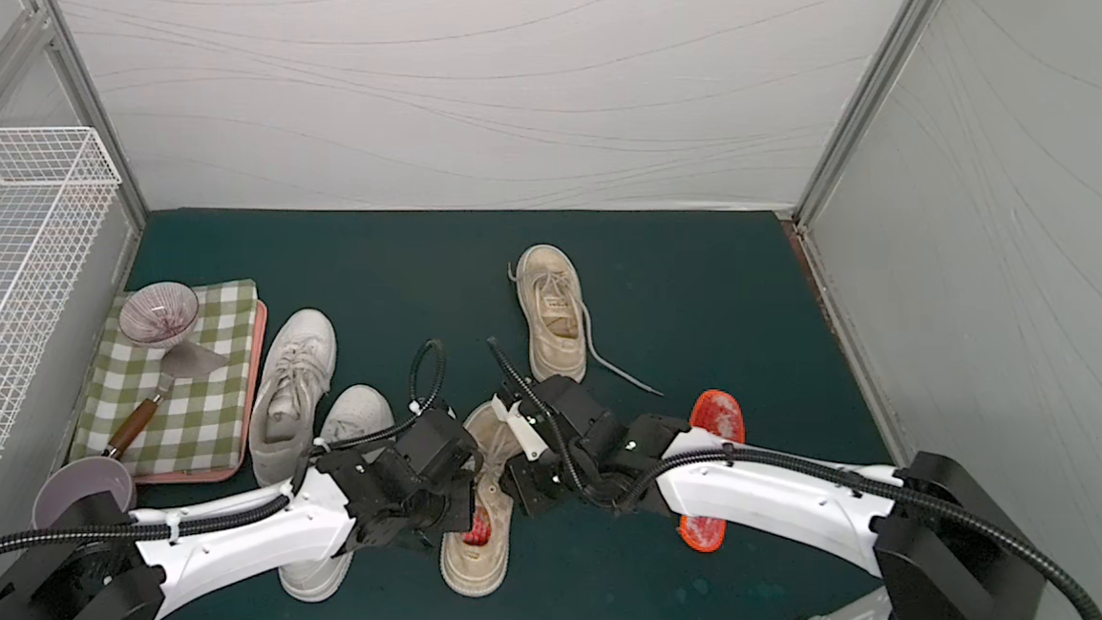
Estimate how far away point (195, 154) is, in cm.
117.0
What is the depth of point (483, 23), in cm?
99.3
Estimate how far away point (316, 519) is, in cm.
55.7
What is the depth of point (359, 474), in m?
0.629
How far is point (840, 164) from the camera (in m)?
1.147
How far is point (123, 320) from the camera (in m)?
1.027
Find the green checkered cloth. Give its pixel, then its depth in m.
(201, 422), 0.976 m
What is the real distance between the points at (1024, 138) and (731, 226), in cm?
47.1
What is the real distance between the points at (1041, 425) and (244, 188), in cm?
116.1
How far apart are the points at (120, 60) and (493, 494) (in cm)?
80.8
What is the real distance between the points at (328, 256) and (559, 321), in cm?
38.9
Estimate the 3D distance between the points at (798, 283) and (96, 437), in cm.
110.2
